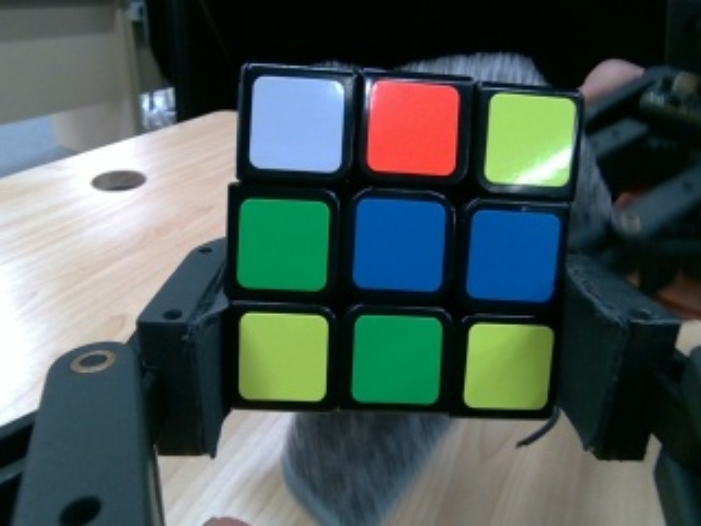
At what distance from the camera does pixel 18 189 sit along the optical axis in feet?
1.359

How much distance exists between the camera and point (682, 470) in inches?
2.63

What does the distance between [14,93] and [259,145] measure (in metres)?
1.752

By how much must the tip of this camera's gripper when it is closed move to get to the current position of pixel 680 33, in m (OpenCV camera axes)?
(0.098, -0.079, 0.038)

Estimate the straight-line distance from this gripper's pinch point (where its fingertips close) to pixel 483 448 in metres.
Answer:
0.164

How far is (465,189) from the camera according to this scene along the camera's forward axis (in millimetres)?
87

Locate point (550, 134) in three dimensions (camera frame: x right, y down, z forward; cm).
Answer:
(3.5, -2.3, 8.5)

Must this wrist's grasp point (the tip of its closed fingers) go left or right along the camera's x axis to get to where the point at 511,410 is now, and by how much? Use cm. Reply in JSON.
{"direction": "right", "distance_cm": 2.5}

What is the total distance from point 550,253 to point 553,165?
0.051 ft

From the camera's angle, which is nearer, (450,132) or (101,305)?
(450,132)

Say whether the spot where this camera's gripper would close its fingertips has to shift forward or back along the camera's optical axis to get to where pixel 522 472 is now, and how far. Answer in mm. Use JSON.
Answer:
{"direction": "forward", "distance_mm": 117}

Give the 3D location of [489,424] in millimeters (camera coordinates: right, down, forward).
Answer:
(73, 85, 253)

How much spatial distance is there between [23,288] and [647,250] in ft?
1.127

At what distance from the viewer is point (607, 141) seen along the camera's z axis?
0.162 metres

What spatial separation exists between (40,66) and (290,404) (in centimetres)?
178.9

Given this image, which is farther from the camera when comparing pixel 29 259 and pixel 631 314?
pixel 29 259

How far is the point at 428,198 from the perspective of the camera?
0.084 m

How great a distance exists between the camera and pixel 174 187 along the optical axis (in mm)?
447

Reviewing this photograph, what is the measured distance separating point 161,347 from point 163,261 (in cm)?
29.4

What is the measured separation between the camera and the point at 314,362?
0.281 feet

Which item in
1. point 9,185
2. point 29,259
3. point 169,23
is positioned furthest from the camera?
point 169,23

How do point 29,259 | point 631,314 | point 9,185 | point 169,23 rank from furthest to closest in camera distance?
point 169,23
point 9,185
point 29,259
point 631,314

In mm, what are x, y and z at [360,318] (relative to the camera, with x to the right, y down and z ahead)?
(2, 10, 85)

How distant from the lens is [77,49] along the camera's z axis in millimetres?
1518

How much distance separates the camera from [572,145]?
86mm

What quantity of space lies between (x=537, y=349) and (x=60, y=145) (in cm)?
221.4

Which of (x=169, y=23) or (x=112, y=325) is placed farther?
(x=169, y=23)
